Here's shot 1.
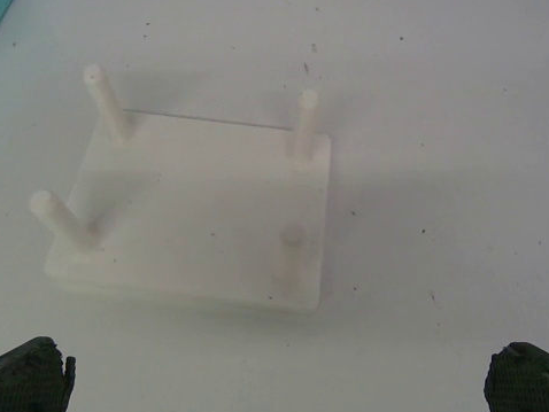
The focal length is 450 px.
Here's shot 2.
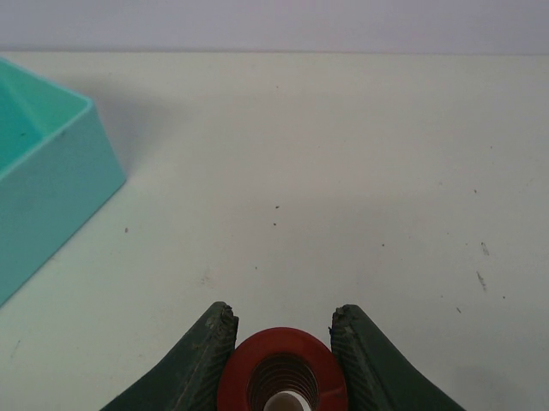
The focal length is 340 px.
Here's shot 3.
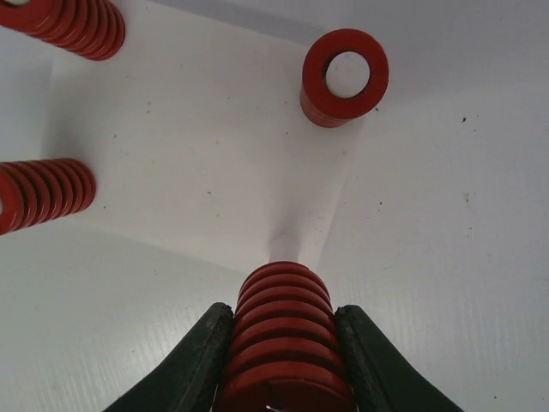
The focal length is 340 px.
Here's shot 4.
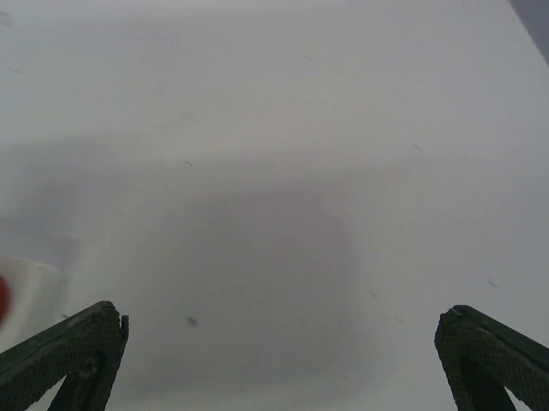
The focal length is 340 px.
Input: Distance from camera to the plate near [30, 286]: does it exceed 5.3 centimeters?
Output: Yes.
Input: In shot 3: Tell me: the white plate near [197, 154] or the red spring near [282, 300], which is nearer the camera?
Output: red spring
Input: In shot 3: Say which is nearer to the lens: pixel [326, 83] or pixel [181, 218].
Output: pixel [326, 83]
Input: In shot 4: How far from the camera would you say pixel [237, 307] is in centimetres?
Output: 13.7
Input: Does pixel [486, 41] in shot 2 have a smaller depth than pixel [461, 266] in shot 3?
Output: No.
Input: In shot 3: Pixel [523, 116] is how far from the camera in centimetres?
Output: 18.0
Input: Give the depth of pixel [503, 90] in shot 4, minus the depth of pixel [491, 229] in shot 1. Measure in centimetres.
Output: -8.8
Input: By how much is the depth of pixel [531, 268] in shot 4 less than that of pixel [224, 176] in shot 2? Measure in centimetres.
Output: 9.5
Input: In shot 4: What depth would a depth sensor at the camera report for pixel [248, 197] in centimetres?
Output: 15.5
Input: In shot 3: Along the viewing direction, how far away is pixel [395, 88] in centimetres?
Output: 17.9
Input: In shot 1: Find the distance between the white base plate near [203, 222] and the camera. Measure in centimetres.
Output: 28.4
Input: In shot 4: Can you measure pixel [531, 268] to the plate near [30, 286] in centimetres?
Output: 22.5
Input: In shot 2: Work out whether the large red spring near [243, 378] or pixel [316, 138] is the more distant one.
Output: pixel [316, 138]
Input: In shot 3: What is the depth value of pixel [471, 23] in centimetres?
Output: 17.2
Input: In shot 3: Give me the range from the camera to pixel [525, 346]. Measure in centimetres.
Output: 20.3
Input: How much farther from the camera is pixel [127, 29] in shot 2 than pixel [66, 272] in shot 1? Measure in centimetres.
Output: 6.4
